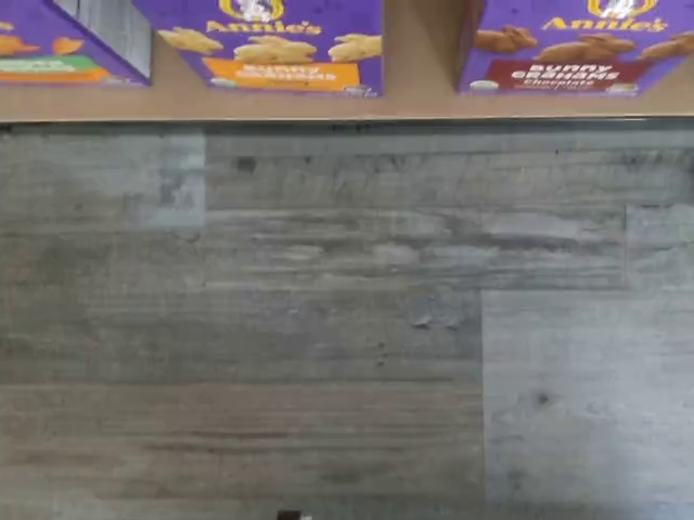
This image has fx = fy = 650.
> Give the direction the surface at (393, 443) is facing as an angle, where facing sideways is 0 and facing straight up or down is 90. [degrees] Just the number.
90
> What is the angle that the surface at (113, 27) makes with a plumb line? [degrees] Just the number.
1
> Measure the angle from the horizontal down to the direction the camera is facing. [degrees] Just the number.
86
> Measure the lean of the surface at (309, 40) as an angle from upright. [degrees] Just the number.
0
